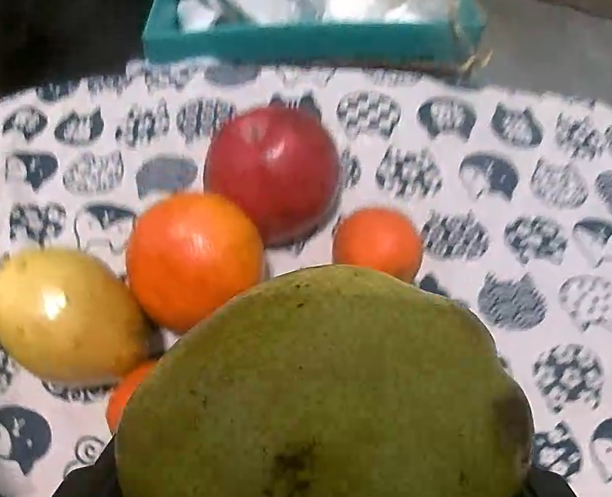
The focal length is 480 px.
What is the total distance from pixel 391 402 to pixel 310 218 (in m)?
0.181

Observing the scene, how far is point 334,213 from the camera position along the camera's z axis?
27.9 centimetres

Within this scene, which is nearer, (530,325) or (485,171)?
(530,325)

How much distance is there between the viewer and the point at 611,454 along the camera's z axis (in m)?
0.185

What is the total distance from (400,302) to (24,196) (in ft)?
0.932

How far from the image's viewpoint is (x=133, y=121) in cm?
31.3

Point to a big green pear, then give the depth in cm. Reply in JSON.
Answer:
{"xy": [324, 434], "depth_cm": 6.5}

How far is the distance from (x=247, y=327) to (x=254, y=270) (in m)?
0.134

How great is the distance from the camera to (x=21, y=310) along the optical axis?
0.561 feet

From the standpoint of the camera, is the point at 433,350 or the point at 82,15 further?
the point at 82,15

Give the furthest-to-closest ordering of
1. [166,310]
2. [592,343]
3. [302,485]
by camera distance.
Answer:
[592,343] > [166,310] > [302,485]

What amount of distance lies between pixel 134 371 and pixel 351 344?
14.3 cm

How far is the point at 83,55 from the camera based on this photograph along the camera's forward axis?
63.9cm

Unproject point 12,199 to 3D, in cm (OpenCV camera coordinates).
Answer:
(-19.0, -3.7, 26.7)

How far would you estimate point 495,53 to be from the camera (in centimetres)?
110.5

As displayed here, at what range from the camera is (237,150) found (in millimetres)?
230

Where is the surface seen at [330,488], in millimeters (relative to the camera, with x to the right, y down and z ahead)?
(3, 34, 62)

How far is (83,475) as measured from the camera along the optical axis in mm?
81
